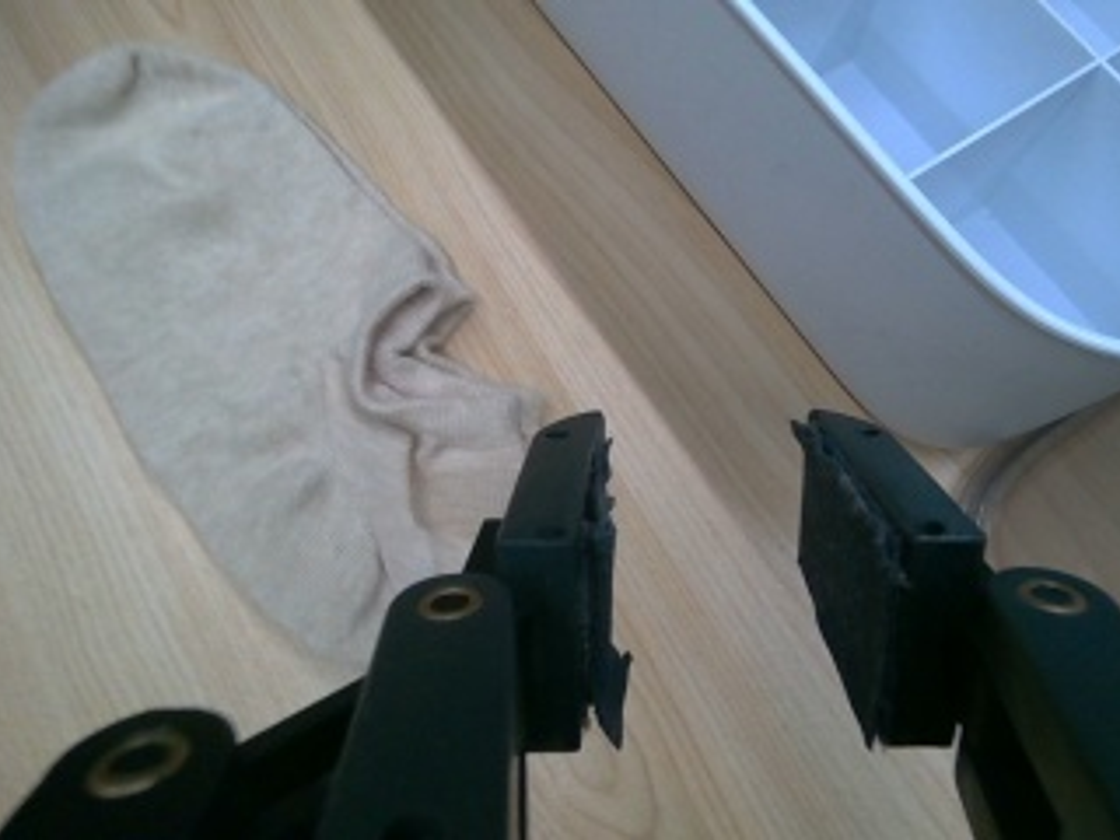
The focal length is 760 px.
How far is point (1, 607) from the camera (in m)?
0.177
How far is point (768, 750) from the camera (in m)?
0.176
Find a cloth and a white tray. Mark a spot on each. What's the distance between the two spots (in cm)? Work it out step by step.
Cloth: pixel (260, 299), depth ≈ 20.4 cm
White tray: pixel (1034, 190), depth ≈ 20.1 cm
Gap across the image ≈ 20.9 cm
Depth gap = 20.4 − 20.1 = 0.3 cm
Straight-line distance = √(gap across the image² + depth gap²) = √(20.9² + 0.3²) = 20.9 cm
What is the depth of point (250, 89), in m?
0.224
